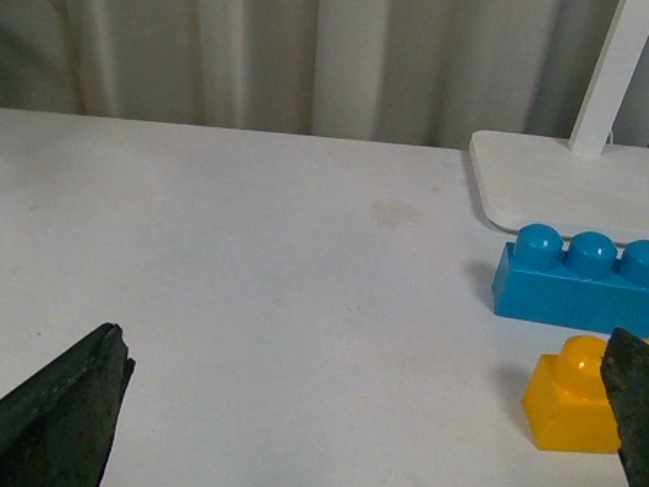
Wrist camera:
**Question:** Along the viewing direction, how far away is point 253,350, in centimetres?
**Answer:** about 35 cm

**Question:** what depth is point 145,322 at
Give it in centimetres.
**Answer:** about 36 cm

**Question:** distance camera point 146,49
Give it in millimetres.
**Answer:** about 647 mm

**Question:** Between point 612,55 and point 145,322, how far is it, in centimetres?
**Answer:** about 46 cm

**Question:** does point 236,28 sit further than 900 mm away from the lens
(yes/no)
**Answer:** no

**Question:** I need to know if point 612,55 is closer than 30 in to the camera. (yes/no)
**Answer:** yes

